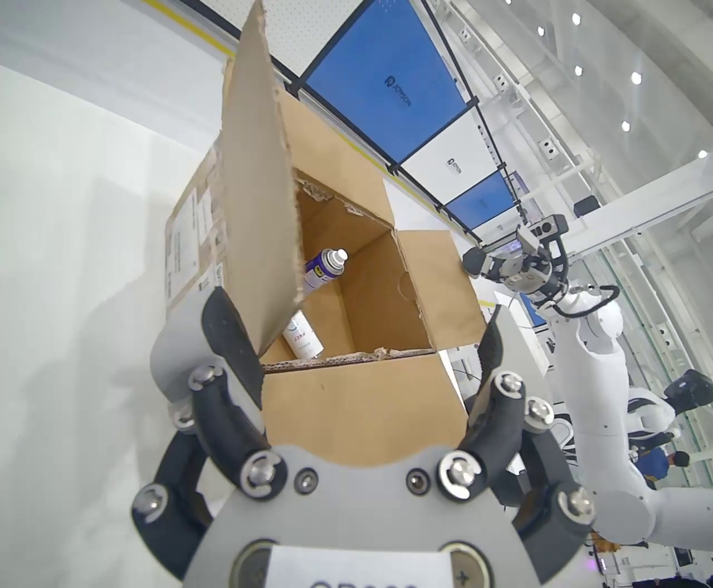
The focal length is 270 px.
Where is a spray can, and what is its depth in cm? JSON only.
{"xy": [325, 268], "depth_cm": 38.9}
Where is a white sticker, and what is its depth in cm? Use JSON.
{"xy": [293, 566], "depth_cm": 4.6}
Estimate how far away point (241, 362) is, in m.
0.09
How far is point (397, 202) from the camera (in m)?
3.10
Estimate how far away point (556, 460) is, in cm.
7.1
